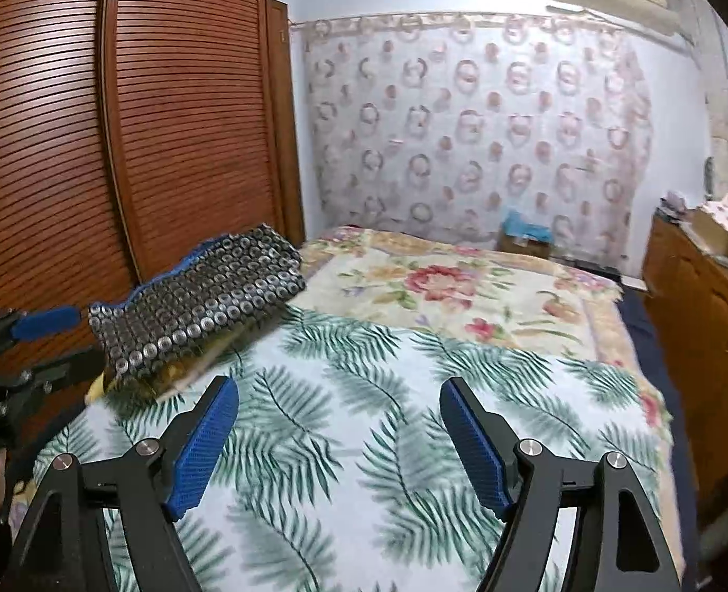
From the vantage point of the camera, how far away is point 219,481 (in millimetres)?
208

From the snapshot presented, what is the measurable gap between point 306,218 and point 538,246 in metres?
1.60

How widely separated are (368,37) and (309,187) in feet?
3.77

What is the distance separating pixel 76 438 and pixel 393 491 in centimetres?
31.3

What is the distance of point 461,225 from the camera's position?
194.1cm

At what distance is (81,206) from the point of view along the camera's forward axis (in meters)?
0.58

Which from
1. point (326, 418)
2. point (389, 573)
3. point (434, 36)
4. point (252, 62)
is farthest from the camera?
point (434, 36)

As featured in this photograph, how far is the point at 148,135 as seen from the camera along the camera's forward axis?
70.8 centimetres

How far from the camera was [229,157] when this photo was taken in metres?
1.03

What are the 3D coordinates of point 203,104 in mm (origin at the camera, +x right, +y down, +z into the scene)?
(-513, -631, 855)

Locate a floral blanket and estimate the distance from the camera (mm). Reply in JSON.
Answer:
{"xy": [447, 284], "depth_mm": 1034}

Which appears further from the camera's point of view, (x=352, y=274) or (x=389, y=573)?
(x=352, y=274)

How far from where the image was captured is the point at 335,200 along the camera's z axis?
222.7 cm

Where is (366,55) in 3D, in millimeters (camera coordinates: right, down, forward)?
(44, -1501, 1675)

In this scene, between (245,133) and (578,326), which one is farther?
(245,133)

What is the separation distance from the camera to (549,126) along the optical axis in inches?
57.38

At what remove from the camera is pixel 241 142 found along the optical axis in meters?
1.07

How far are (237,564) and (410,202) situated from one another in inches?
80.72

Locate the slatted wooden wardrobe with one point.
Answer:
[77, 120]
